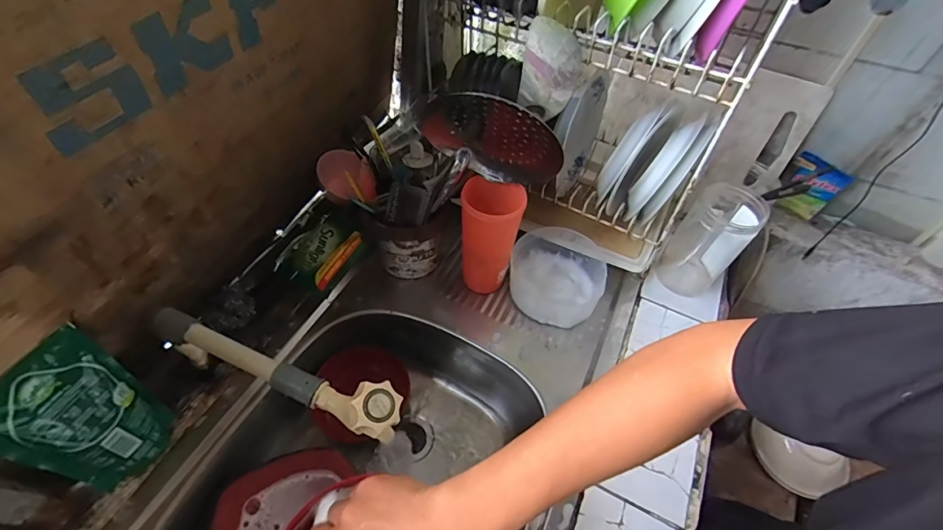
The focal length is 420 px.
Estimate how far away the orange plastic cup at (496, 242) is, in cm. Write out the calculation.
Opposite edges: (501, 182), (476, 293)
Physical span ≈ 16.4 cm
Apparent span = √((501 - 476)² + (293 - 182)²) = 114 px
Distance from the camera = focal length · physical span / apparent span = 420 · 16.4 / 114 = 60.4 cm
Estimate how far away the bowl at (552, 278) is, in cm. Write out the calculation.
Opposite edges: (558, 227), (558, 327)
Physical span ≈ 15.8 cm
Apparent span = 327 - 227 = 100 px
Distance from the camera = focal length · physical span / apparent span = 420 · 15.8 / 100 = 66.4 cm
